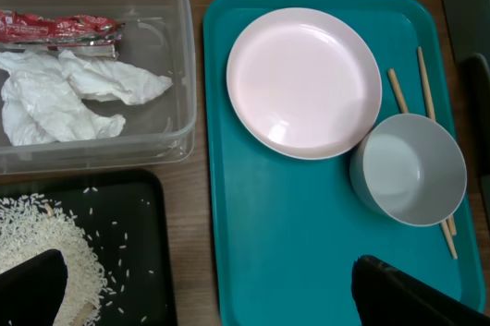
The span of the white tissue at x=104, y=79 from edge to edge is 4.1 centimetres.
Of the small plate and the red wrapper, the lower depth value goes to the red wrapper.
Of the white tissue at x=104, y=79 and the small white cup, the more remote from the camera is the small white cup.
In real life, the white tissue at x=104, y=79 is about 9.9 centimetres long.
